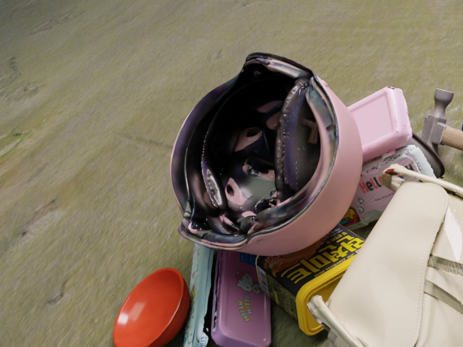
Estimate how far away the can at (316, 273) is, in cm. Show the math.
Edge pixels: (347, 228), (300, 329)
Actual size ≈ 13.7 cm
Apparent size = √((347 - 300)² + (329 - 228)²) = 111 px
Focal length ≈ 550 px
Distance from the camera = focal length · actual size / apparent size = 550 · 13.7 / 111 = 67.9 cm
